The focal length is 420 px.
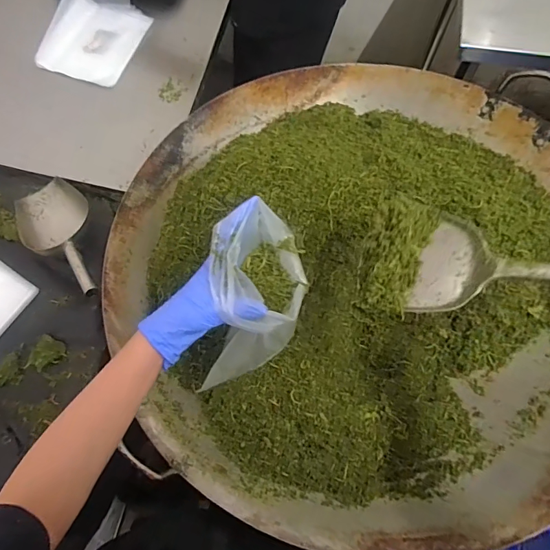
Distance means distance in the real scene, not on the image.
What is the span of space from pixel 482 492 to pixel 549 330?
288 millimetres

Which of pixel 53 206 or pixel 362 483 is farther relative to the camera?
pixel 53 206

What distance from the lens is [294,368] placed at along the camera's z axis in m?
0.672

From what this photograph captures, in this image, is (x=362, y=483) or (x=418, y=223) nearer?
(x=418, y=223)

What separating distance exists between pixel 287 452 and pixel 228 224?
0.363 meters

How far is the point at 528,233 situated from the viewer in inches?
28.95

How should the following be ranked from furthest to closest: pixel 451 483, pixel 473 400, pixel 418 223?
pixel 473 400
pixel 451 483
pixel 418 223

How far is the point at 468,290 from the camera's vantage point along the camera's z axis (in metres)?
0.464

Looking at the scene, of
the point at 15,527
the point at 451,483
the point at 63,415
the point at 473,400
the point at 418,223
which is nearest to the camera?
the point at 15,527

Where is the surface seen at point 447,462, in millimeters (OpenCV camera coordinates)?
(247, 273, 644)

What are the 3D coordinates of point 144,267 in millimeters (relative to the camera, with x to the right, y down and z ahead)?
(-230, -13, 718)

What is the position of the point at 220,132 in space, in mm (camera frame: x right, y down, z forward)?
(-110, -280, 822)

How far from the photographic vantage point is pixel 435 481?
62.1 cm

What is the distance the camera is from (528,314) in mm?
741

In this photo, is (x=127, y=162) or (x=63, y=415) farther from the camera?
(x=127, y=162)

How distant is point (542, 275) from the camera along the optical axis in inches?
16.63

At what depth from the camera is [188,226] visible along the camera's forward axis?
69.4 cm

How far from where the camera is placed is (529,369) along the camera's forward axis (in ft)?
2.312

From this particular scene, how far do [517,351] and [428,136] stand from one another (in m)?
0.418

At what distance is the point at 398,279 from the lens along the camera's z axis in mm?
474

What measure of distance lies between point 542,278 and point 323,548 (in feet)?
1.253

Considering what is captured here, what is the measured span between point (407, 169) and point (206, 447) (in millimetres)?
565

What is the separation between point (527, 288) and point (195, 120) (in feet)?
2.087
